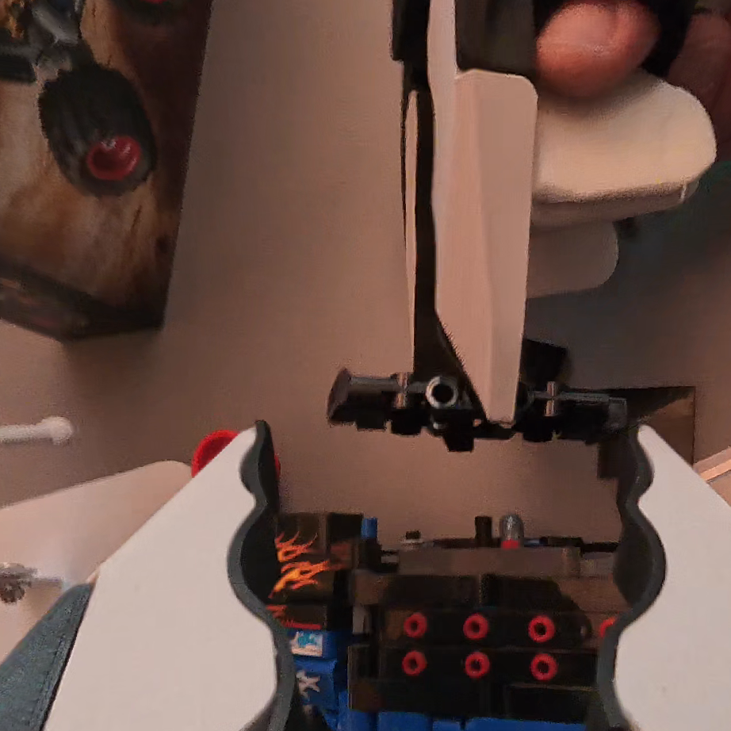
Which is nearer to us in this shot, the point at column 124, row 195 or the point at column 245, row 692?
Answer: The point at column 245, row 692.
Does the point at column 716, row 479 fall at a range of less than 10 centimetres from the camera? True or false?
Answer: False.
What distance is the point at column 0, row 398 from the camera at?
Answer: 37.5 centimetres.
